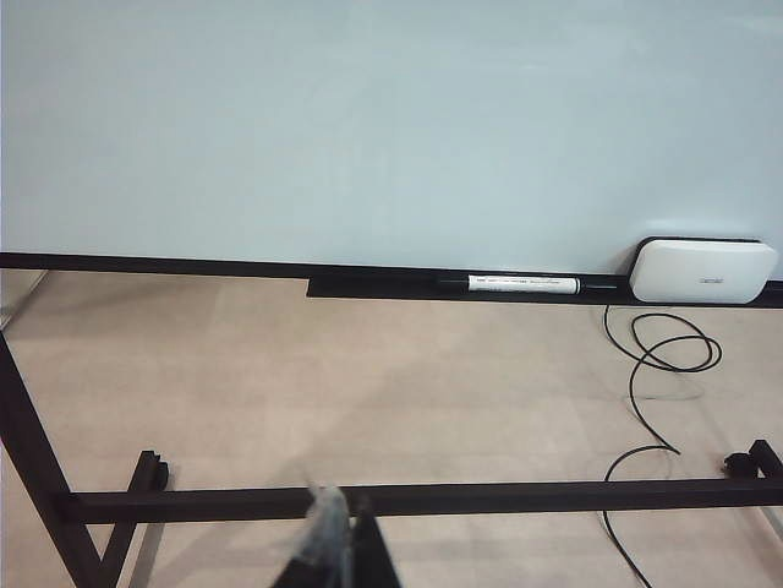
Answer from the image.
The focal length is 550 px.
| the whiteboard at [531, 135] lateral offset from jaws (m; count right as positive) | 0.112 |
| forward reach from the jaw tips to the whiteboard (m) | 0.401 |
